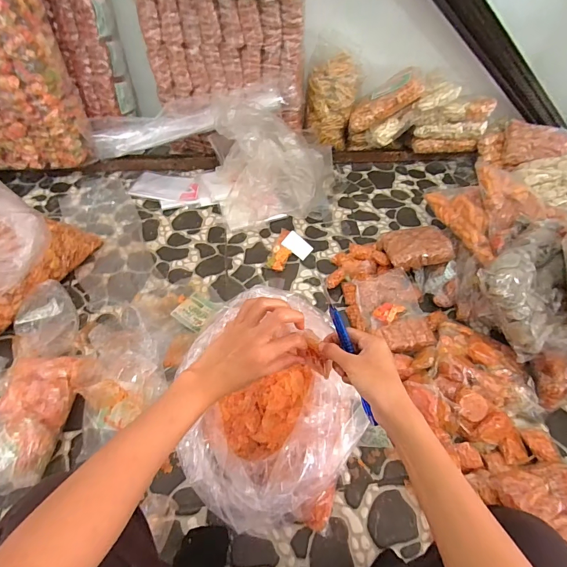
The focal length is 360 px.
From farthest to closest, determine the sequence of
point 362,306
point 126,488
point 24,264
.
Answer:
point 362,306
point 24,264
point 126,488

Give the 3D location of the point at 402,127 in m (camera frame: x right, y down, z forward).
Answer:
(0.365, -0.481, 1.096)

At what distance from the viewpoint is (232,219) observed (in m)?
1.015

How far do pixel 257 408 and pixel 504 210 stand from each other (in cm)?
71.2

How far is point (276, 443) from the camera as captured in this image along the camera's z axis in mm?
617

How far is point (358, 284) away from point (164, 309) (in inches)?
18.74

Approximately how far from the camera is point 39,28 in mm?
857

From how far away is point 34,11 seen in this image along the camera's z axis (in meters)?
0.836

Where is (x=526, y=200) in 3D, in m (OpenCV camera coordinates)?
(0.564, -0.193, 0.825)

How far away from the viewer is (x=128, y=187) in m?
1.086

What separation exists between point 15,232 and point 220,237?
46.4 cm

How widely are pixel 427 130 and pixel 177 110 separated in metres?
0.782

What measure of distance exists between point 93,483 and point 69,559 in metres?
0.049

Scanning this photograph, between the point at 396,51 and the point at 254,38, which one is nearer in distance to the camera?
the point at 254,38

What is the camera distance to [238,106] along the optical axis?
2.953 ft

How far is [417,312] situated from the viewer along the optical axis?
87.1 cm

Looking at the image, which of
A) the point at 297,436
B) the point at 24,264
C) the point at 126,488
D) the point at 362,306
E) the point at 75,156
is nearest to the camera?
the point at 126,488

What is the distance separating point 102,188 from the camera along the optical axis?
104.8cm

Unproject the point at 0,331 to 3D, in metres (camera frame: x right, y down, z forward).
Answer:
(-0.616, 0.104, 0.774)

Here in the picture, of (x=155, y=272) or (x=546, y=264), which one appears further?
(x=155, y=272)

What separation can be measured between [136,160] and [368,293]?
835 mm

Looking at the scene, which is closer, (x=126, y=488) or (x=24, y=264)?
(x=126, y=488)

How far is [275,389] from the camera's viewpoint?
2.098ft
